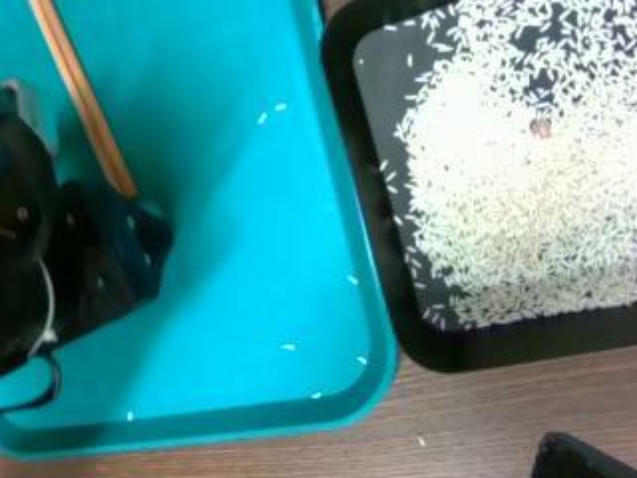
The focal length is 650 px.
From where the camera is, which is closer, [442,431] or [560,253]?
[560,253]

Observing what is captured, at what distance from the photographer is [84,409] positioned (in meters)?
0.412

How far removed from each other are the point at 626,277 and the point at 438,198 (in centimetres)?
9.5

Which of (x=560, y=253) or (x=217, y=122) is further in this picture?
(x=217, y=122)

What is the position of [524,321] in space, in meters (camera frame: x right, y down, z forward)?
(0.103, 0.042, 0.349)

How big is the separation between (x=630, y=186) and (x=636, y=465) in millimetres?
140

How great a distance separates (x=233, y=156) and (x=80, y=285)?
125mm

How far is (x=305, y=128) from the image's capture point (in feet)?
1.177

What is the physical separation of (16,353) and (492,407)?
9.61 inches

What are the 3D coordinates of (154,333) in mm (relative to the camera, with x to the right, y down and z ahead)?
(-103, 59, 394)

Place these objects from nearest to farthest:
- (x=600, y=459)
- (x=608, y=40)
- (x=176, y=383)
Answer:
(x=600, y=459), (x=608, y=40), (x=176, y=383)

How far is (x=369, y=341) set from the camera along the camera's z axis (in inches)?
14.44

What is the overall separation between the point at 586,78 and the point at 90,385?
0.335 m

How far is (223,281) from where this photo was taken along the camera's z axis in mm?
381

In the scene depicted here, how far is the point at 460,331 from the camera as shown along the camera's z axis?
0.356 metres

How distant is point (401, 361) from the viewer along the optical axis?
1.201 ft

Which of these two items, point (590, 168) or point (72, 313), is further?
point (590, 168)

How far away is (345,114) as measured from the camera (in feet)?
1.129

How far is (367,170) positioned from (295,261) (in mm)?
66

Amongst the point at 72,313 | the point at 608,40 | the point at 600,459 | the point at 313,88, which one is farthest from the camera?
the point at 313,88

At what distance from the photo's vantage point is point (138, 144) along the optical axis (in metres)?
0.380

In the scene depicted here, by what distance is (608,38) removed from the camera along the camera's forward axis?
0.324 meters

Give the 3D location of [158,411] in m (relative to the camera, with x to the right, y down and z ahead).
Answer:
(-0.102, 0.109, 0.401)
